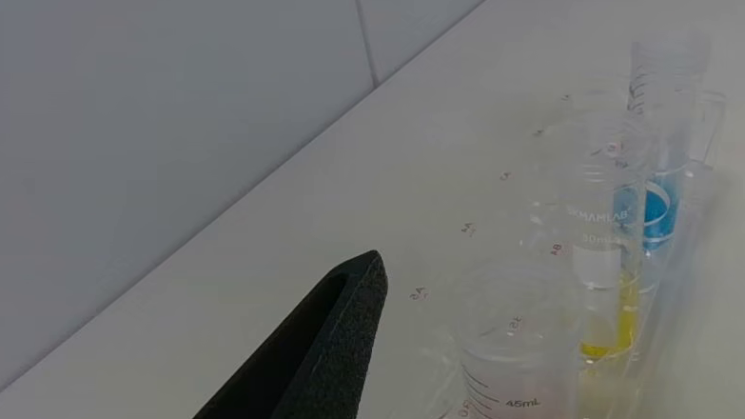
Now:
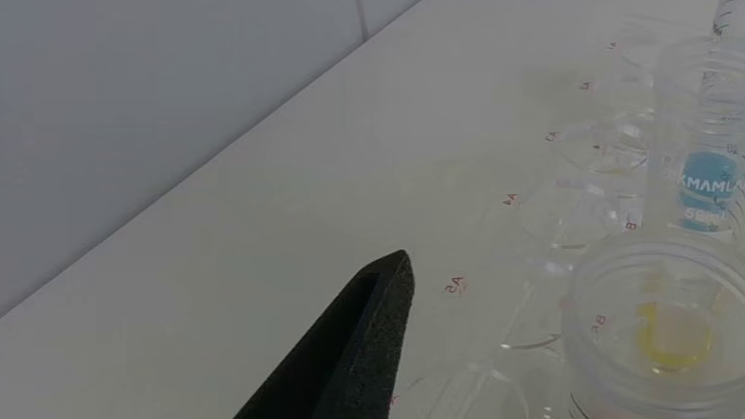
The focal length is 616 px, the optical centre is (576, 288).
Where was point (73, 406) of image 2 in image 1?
[140, 392]
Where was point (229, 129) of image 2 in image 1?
[260, 169]
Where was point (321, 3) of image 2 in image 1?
[337, 58]
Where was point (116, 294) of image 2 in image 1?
[171, 306]
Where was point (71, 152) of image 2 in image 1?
[138, 194]
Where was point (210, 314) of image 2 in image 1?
[244, 321]
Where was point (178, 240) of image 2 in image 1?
[219, 262]
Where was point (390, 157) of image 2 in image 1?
[393, 189]
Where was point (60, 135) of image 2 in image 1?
[129, 181]
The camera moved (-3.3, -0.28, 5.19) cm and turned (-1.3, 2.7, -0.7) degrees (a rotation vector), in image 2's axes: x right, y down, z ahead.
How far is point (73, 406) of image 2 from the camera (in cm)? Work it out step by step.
Same point in image 1: (140, 392)
Lens distortion: small
Without the rotation = (140, 392) rotated by (1.3, -2.7, 0.7) degrees = (95, 375)
Parallax in y = 375 - 406 = -31 px
Pixels from centre = 375 - 288 = 87 px
Depth = (focal length × move down - pixels from centre × move ahead) / parallax = (616 × (-0.28) - 87 × 5.19) / (-31) = (-172.48 - 451.53) / (-31) = -624.01 / (-31) = 20.1 cm
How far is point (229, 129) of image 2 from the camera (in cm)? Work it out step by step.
Same point in image 1: (260, 169)
Lens distortion: small
Without the rotation = (260, 169) rotated by (1.3, -2.7, 0.7) degrees = (222, 147)
Parallax in y = 147 - 129 = 18 px
Pixels from centre = 147 - 288 = -141 px
Depth = (focal length × move down - pixels from centre × move ahead) / parallax = (616 × (-0.28) - (-141) × 5.19) / 18 = (-172.48 - (-731.79)) / 18 = 559.31 / 18 = 31.1 cm
